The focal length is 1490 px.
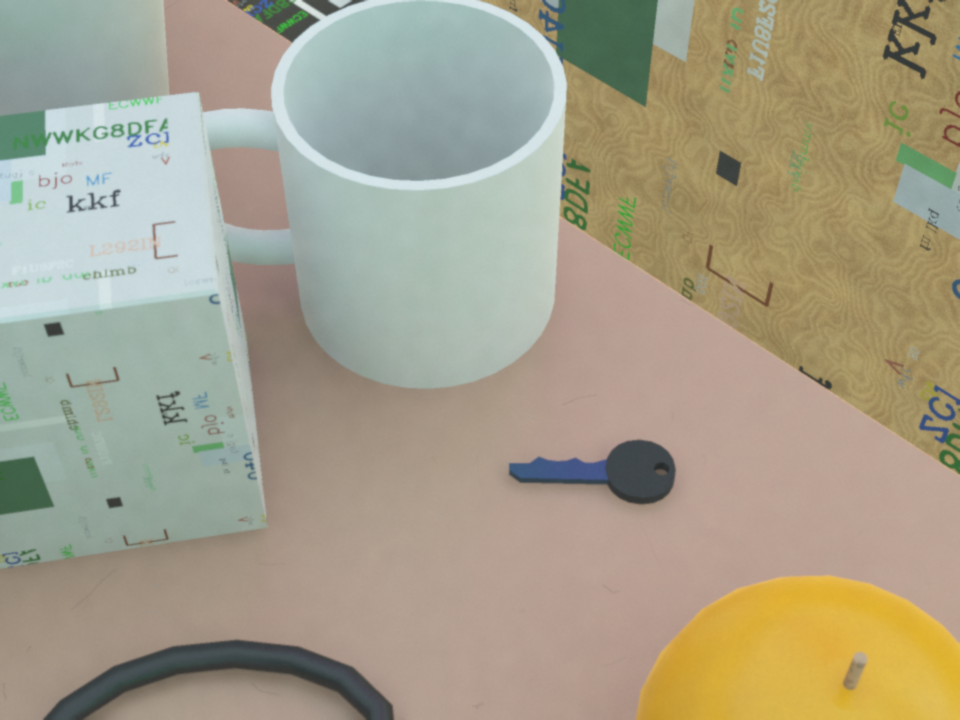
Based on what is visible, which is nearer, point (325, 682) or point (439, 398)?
point (325, 682)

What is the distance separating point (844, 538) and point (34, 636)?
0.202 metres

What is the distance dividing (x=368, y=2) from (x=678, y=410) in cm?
13.7

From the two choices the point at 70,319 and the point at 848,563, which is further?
the point at 848,563

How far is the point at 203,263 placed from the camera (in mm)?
313

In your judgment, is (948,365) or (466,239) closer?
(466,239)

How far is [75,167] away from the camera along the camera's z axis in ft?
1.085

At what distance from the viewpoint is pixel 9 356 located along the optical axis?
1.022ft

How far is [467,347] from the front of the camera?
0.397 meters

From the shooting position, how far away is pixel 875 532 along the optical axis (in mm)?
379

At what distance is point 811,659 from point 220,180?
0.835ft

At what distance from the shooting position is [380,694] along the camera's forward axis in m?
0.344

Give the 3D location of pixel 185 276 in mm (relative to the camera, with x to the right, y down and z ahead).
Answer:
(-61, -17, 310)

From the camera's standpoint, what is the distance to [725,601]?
0.304 m

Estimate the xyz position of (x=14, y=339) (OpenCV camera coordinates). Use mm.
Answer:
(-96, -4, 308)

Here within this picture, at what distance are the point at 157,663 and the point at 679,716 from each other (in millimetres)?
130

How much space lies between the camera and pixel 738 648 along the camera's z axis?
0.286m
